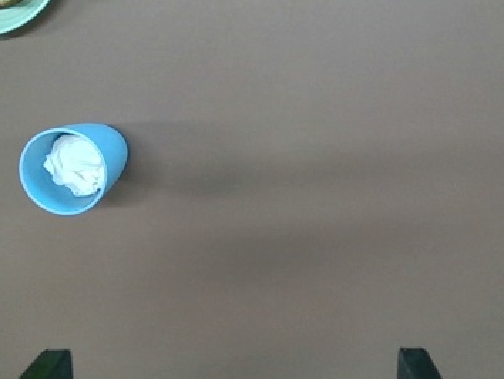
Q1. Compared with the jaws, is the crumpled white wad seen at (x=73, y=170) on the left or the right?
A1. left

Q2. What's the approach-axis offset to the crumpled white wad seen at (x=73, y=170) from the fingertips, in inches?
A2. 14.6 in

